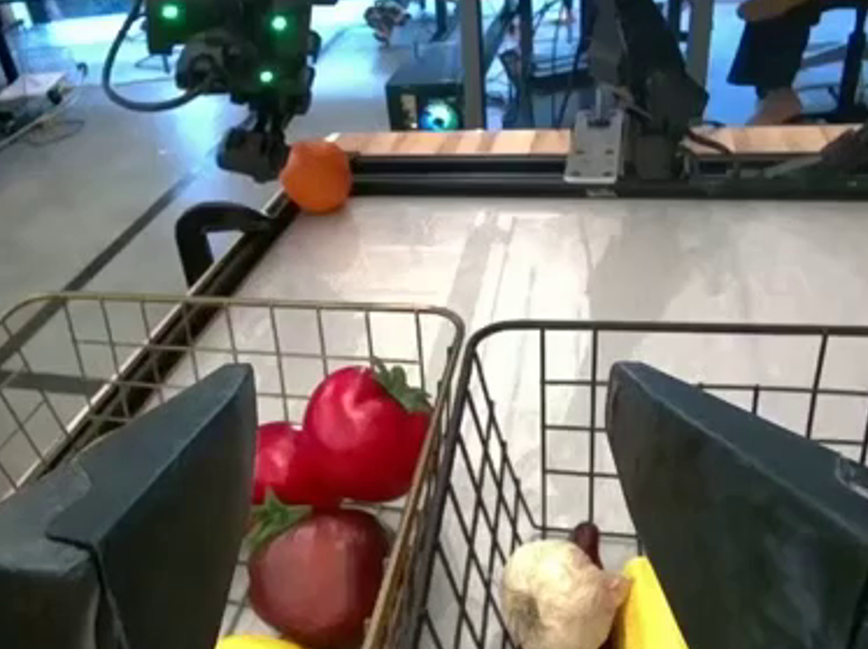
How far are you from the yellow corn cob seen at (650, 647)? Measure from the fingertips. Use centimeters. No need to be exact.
26 centimeters
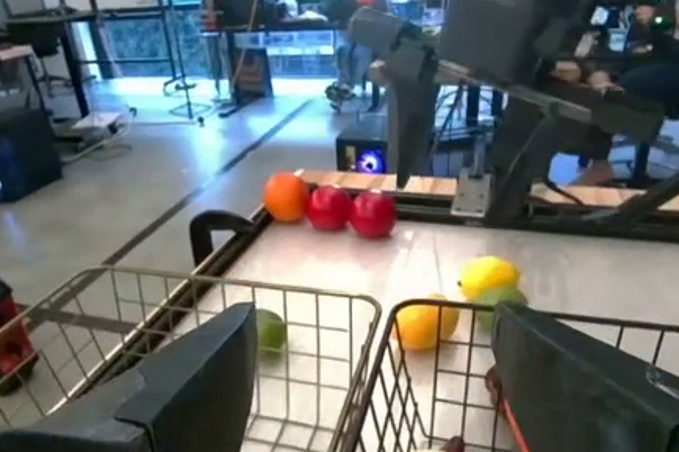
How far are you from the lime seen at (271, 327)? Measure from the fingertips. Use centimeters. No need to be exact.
42 centimeters
